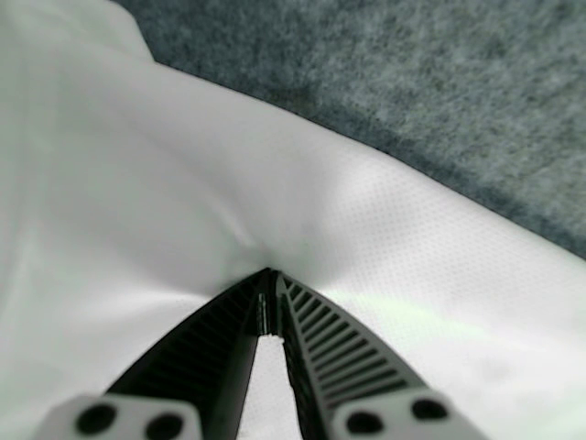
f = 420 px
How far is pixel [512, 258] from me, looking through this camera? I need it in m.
0.121 m

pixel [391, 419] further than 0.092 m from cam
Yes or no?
no

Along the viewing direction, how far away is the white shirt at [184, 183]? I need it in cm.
11.9 cm

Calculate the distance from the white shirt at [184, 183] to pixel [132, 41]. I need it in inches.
1.5 in

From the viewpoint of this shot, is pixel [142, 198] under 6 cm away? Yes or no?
no

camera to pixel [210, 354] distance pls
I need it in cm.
9.3 cm

